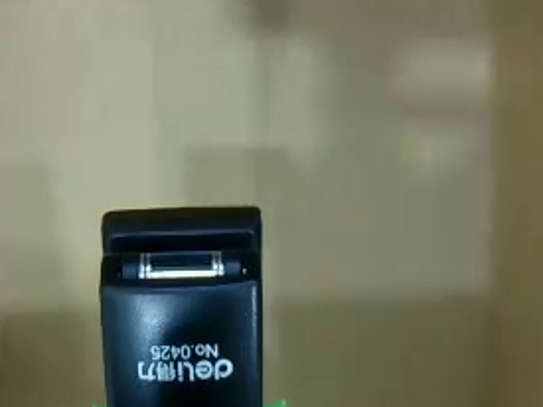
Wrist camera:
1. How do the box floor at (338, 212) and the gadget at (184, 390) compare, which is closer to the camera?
gadget
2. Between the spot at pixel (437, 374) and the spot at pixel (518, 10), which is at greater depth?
spot at pixel (437, 374)
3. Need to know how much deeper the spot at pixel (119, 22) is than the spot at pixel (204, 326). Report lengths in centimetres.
9.7
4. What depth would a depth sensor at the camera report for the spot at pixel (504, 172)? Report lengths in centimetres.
21.0
